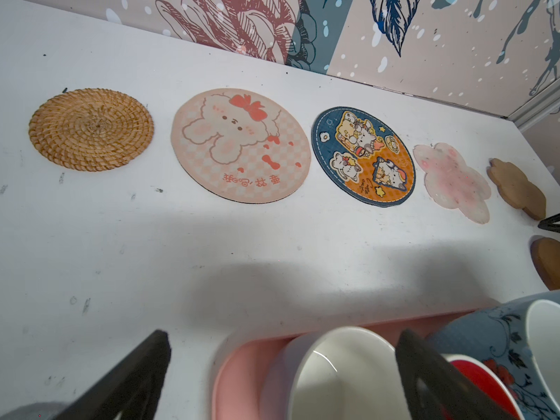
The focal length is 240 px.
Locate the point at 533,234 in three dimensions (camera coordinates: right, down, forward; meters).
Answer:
(0.435, 0.039, 0.401)

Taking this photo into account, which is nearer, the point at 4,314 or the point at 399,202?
the point at 4,314

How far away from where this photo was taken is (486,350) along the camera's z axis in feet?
0.588

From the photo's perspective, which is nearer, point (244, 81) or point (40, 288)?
point (40, 288)

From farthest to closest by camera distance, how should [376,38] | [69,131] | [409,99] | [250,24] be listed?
[409,99]
[376,38]
[250,24]
[69,131]

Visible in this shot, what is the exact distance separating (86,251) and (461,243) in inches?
17.57

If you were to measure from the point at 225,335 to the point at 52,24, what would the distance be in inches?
16.43

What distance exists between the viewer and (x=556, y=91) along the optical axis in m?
0.555

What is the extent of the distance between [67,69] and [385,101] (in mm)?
495

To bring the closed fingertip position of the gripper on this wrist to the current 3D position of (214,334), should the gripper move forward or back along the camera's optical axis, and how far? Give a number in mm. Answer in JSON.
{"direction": "forward", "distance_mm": 106}

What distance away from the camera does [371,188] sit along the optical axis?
33.4 cm

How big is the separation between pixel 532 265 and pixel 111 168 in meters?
0.585

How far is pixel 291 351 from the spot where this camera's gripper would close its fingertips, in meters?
0.084

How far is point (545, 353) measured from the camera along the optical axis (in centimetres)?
19.3

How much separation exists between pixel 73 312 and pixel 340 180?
299mm

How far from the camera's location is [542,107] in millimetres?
580

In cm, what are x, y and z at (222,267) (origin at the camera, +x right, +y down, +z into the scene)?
(-5.4, 5.1, 22.7)

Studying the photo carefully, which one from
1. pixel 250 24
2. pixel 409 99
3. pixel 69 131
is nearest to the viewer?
pixel 69 131

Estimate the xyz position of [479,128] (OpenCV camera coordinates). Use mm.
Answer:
(447, -170, 520)

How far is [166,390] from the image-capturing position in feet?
0.582

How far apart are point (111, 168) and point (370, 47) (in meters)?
0.476

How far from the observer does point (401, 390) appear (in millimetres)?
151

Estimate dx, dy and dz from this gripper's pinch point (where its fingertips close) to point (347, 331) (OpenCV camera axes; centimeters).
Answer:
(4.0, 2.0, 4.8)

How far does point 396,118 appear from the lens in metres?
0.439

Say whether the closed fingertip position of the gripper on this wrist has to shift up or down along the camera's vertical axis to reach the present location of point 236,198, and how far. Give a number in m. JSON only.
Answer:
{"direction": "up", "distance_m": 0.060}

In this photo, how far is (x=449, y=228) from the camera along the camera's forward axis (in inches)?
13.65

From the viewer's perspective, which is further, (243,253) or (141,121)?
(141,121)
